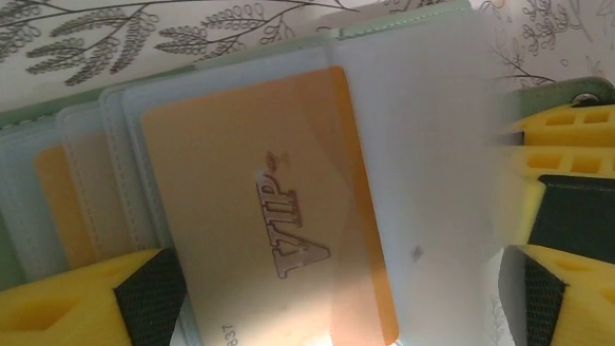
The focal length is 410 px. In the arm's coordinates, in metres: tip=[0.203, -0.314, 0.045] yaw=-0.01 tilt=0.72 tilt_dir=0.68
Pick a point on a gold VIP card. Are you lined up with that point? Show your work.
Gold VIP card: at (274, 220)
Where the gripper would land if lowered vertically: (299, 244)
Error right in the image ~ -0.007 m
Error up in the image ~ 0.007 m
Image right, in the arm's axes = (cos(yaw), sin(yaw)) = (cos(-0.01), sin(-0.01)) = (1.000, -0.010)
Image up, in the arm's axes = (-sin(yaw), cos(yaw)) = (0.010, 1.000)
Move = error right * image right + error up * image up = -0.007 * (1.000, -0.010) + 0.007 * (0.010, 1.000) = (-0.007, 0.007) m
Target = tip + move = (0.203, -0.314) + (-0.007, 0.007) = (0.196, -0.307) m
Distance to move = sqrt((-0.007)**2 + 0.007**2) = 0.010 m
Lined up (within 0.02 m)? 0.010 < 0.02, so yes
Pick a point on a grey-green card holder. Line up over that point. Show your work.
Grey-green card holder: at (411, 20)
Where the gripper would land if lowered vertically: (299, 244)
Error right in the image ~ 0.048 m
Error up in the image ~ 0.064 m
Image right, in the arm's axes = (cos(yaw), sin(yaw)) = (cos(-0.01), sin(-0.01)) = (1.000, -0.010)
Image up, in the arm's axes = (-sin(yaw), cos(yaw)) = (0.010, 1.000)
Move = error right * image right + error up * image up = 0.048 * (1.000, -0.010) + 0.064 * (0.010, 1.000) = (0.049, 0.064) m
Target = tip + move = (0.203, -0.314) + (0.049, 0.064) = (0.252, -0.250) m
Distance to move = sqrt(0.049**2 + 0.064**2) = 0.081 m
Lined up before the move (within 0.02 m)? 0.081 >= 0.02, so no
